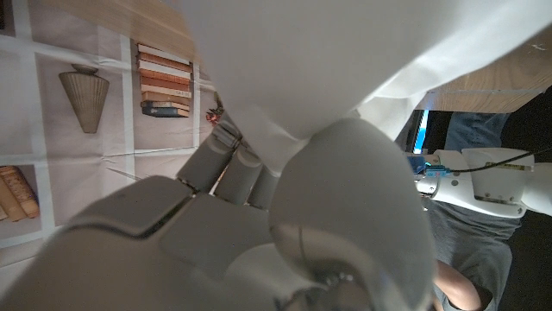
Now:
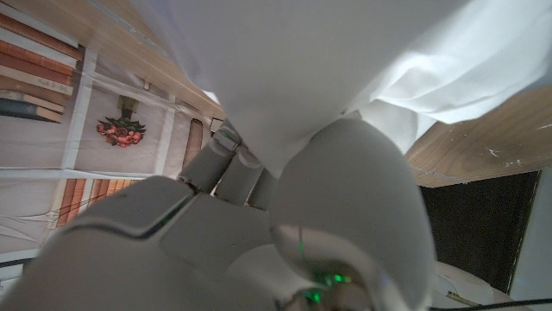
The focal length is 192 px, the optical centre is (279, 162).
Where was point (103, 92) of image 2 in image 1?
[205, 91]
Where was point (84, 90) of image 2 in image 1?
[196, 92]
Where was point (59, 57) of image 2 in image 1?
[182, 74]
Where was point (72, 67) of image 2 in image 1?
[189, 79]
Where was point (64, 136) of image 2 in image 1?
[191, 126]
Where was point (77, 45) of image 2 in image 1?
[188, 62]
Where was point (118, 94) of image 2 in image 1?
[213, 91]
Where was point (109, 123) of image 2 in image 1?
[212, 113]
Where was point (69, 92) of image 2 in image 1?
[190, 96]
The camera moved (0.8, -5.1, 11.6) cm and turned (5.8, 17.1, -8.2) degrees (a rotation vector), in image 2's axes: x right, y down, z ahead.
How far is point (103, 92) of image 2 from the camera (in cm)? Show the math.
Same point in image 1: (205, 91)
Lens distortion: small, but non-square pixels can throw off triangulation
Depth: about 41.8 cm
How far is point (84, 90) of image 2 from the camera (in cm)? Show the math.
Same point in image 1: (196, 92)
Lens distortion: small, but non-square pixels can throw off triangulation
Depth: about 39.3 cm
